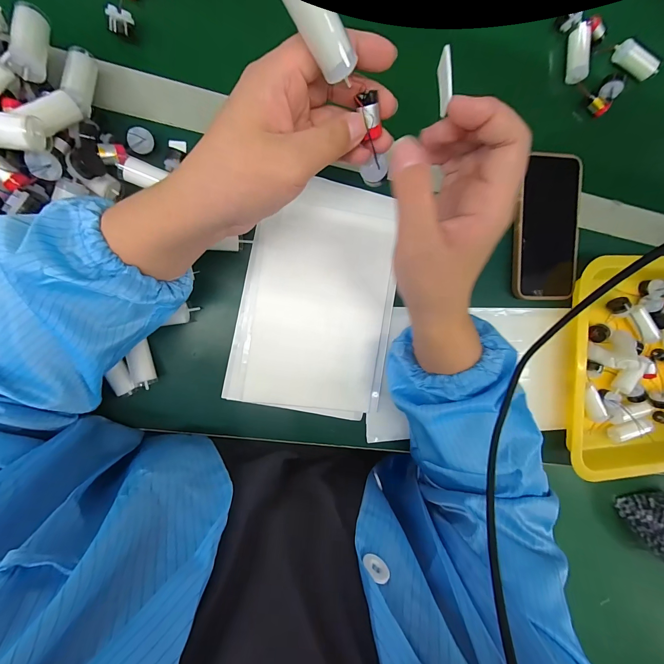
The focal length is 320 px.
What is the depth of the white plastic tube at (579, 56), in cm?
36.2
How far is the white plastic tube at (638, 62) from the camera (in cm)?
37.3
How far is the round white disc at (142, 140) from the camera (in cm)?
28.2
